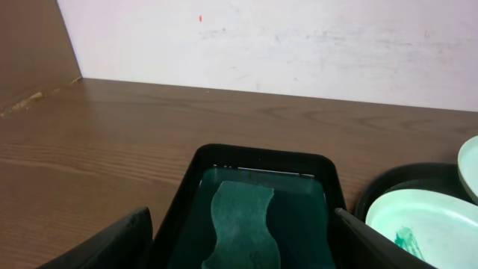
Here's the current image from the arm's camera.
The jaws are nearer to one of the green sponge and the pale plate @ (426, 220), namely the green sponge.
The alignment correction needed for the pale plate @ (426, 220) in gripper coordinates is 0.222 m right and 0.145 m down.
